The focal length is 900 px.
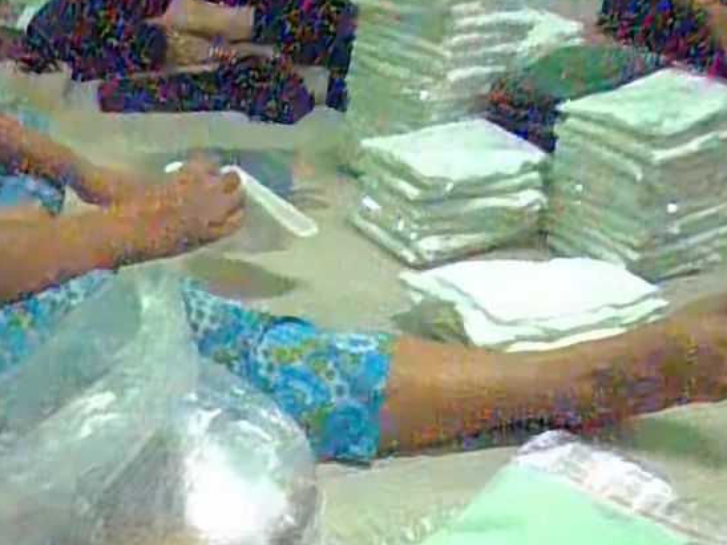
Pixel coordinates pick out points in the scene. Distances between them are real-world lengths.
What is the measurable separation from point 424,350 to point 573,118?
0.38m

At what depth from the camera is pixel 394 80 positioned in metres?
1.11

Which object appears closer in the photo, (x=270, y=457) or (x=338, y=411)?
(x=270, y=457)

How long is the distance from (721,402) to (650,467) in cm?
8.4

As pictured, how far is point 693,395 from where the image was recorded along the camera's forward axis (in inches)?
29.30

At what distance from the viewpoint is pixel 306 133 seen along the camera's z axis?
1.33 m

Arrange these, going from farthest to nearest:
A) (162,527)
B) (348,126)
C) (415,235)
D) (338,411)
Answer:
(348,126)
(415,235)
(338,411)
(162,527)

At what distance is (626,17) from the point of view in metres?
1.10

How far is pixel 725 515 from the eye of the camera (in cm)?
68.9

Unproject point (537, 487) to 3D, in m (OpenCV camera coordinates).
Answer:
(0.139, 0.171, 0.712)

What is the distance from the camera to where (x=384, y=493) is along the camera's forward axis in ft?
2.38

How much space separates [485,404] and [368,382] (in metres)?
0.10

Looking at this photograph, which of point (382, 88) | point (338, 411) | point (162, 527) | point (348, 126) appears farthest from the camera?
point (348, 126)

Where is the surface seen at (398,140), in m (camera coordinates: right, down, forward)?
(0.041, -0.155, 1.054)

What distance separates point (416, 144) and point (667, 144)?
0.945 feet

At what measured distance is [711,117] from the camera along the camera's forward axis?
96.7 centimetres

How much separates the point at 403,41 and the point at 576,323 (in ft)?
1.41

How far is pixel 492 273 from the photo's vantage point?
0.97 metres

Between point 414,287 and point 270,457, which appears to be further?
point 414,287

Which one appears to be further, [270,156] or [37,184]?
[270,156]

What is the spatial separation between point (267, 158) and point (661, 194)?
53.5 cm

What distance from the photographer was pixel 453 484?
0.73 metres

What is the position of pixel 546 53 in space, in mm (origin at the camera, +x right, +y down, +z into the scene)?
(229, -273, 1115)
